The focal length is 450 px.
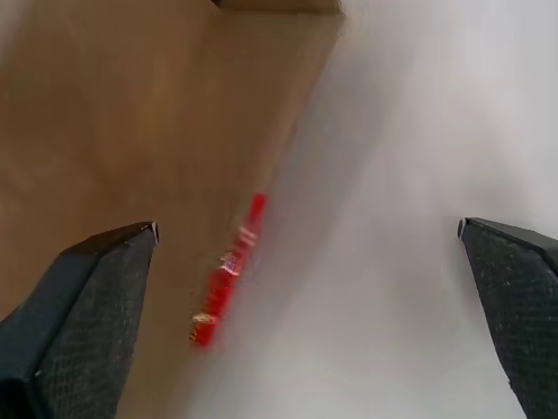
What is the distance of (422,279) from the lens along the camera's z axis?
0.359 feet

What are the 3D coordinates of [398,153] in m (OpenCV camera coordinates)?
(0.032, -0.015, 0.116)

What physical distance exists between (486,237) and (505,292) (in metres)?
0.012

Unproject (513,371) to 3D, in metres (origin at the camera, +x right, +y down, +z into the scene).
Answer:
(0.043, 0.030, 0.081)

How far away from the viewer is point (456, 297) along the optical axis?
10.4cm

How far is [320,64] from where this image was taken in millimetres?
106

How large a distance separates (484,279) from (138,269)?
7.1 centimetres

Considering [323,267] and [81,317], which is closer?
[81,317]

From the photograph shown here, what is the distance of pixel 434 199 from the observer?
4.34 inches

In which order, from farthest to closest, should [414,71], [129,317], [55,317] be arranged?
[414,71], [129,317], [55,317]

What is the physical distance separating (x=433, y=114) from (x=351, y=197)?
0.031 metres

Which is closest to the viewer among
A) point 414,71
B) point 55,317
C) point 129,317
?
point 55,317

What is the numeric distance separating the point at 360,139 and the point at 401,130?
11 millimetres

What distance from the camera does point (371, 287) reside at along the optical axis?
0.384 feet

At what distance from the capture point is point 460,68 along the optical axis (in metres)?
0.111

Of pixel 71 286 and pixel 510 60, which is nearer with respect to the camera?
pixel 71 286

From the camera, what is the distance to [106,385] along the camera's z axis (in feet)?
0.243

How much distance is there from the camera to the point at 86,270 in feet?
0.232

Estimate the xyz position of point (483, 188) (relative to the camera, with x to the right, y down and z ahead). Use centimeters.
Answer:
(4.9, -0.5, 10.5)

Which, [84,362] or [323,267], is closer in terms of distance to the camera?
[84,362]

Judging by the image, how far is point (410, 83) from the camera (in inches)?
4.59

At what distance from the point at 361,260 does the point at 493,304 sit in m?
0.039
